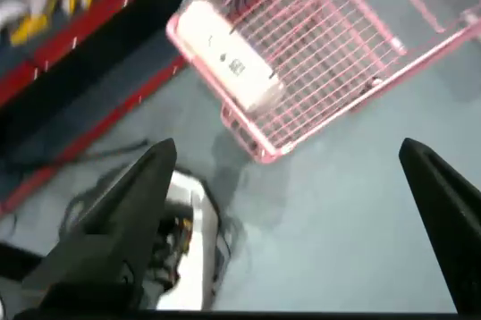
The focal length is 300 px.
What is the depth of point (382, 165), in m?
1.200
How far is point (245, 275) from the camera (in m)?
1.176
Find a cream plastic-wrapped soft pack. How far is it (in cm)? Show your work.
Location: (240, 69)
Opposite edges: (212, 72), (246, 41)
Span in pixels = sqrt((246 - 212)^2 + (72 - 41)^2) = 46 px
Real span ≈ 7.7 cm
Distance from the camera = focal length * real span / span in pixels = 300 * 7.7 / 46 = 50.2 cm
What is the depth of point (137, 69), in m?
1.125
